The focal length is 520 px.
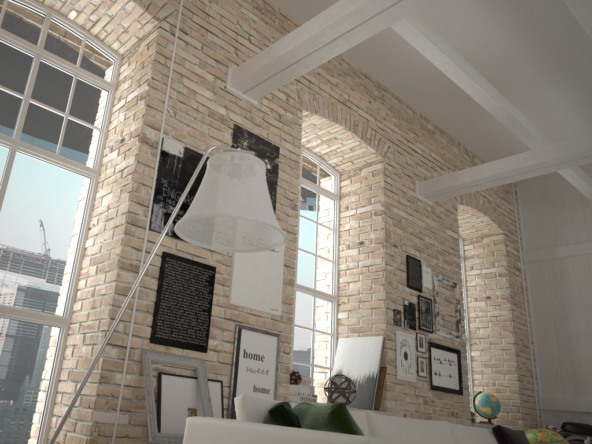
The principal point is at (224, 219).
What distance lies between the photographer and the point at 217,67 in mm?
4696

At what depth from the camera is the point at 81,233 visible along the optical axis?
4239mm

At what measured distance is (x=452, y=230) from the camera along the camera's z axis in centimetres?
698

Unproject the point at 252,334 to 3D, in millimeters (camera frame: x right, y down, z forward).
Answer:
(228, 957, 4287)

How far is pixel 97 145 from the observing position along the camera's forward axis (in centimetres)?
453

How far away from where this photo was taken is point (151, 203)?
391cm

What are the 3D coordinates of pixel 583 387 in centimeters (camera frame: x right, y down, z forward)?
(505, 237, 726)

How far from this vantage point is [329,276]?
6.20 metres

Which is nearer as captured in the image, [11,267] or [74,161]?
[11,267]

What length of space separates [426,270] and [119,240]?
413 centimetres

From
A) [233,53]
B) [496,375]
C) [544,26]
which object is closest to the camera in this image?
[233,53]

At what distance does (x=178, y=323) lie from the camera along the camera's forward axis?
3.83 metres

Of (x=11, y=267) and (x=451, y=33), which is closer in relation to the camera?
(x=11, y=267)

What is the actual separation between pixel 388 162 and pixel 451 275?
1.75m

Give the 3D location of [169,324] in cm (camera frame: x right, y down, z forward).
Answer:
(-40, 77, 377)

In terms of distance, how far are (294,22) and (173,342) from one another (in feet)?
12.3

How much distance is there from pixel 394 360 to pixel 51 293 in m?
3.62

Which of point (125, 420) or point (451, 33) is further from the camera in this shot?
point (451, 33)

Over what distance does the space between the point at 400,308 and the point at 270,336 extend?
2.08 metres

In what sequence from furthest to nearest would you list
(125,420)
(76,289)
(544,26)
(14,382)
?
(544,26), (76,289), (14,382), (125,420)

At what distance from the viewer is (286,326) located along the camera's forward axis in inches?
180

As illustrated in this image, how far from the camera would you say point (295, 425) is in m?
2.24

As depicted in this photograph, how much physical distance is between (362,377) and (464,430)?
1.75 meters
